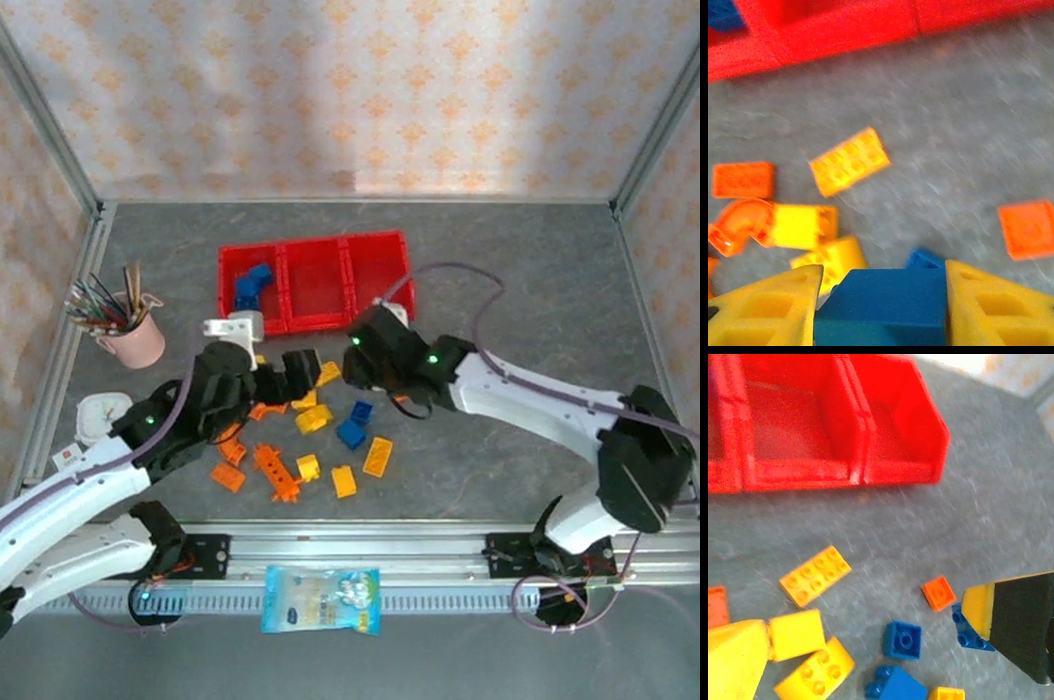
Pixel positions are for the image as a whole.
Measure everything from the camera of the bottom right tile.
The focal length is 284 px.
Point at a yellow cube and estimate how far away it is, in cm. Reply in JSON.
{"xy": [796, 635], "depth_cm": 22.5}
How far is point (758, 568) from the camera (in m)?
0.262
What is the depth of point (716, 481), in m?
0.242
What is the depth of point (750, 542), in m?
0.268
